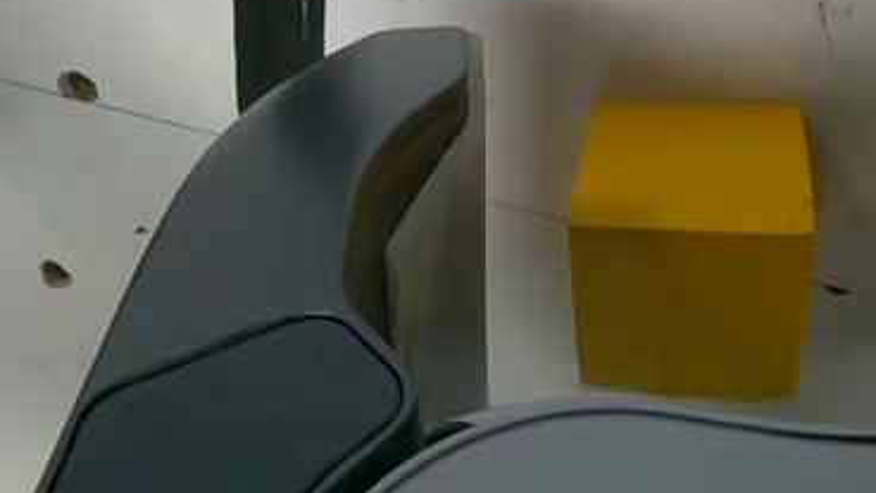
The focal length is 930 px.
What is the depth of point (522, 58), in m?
0.18
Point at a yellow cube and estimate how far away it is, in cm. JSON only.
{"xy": [691, 244], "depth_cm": 15.0}
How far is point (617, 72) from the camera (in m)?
0.18
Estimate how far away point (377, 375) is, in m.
0.07
